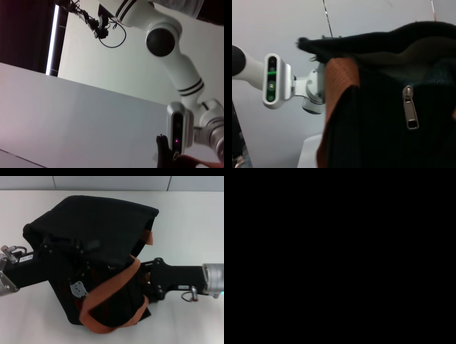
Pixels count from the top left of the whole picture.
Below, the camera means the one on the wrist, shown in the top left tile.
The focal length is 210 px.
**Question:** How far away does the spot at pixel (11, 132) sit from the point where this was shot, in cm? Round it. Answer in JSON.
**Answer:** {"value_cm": 96}

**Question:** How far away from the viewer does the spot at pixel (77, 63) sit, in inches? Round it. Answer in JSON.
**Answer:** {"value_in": 72}

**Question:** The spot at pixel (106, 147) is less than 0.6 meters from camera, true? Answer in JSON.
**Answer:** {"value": false}

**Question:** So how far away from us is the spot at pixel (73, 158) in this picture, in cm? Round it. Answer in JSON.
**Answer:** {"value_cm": 85}

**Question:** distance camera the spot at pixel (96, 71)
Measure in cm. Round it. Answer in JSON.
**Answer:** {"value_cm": 175}

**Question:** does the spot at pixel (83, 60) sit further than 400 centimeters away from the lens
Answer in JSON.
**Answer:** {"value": false}

